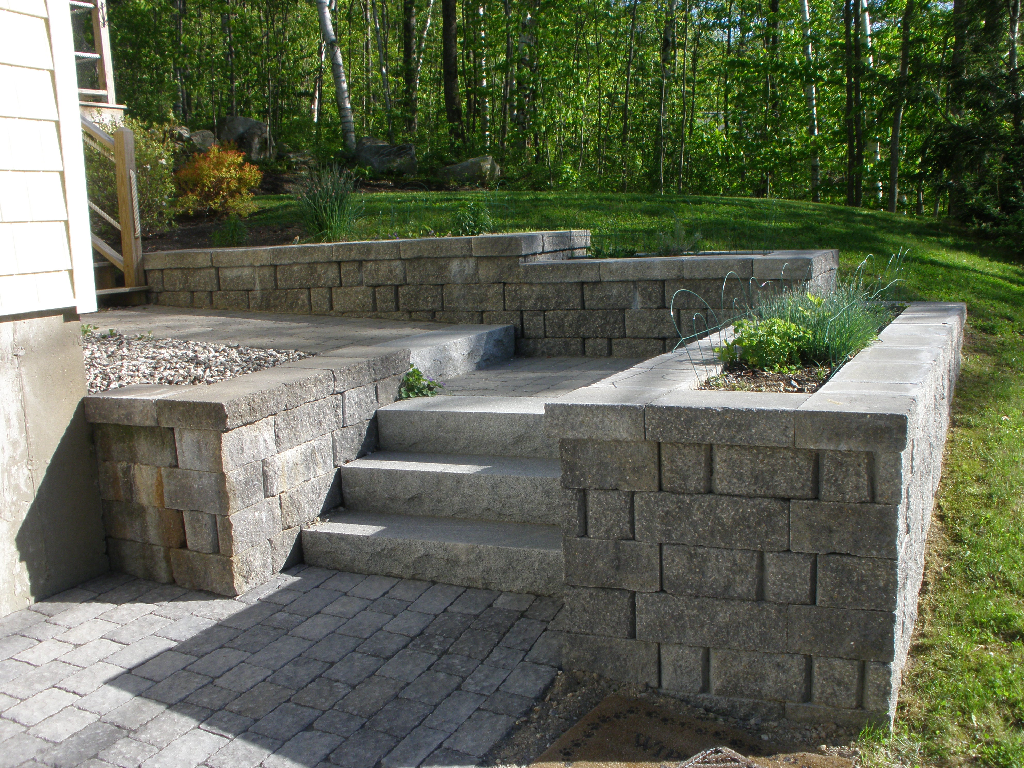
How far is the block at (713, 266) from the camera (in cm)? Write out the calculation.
Edge pixels: (682, 267), (752, 268)
Physical span ~ 37.1 cm
Span in the image = sqrt((752 - 682)**2 + (268 - 267)**2) = 70 px
Focal length ~ 1060 px
Depth = focal length * physical span / span in the image = 1060 * 37.1 / 70 = 561.8 cm
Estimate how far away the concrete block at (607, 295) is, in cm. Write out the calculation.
Edge pixels: (584, 295), (638, 295)
Physical span ~ 29.7 cm
Span in the image = 638 - 584 = 54 px
Depth = focal length * physical span / span in the image = 1060 * 29.7 / 54 = 583.0 cm
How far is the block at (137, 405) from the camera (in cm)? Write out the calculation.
Edge pixels: (85, 416), (191, 385)
Physical span ~ 42.4 cm
Span in the image = sqrt((191 - 85)**2 + (416 - 385)**2) = 110 px
Depth = focal length * physical span / span in the image = 1060 * 42.4 / 110 = 408.6 cm
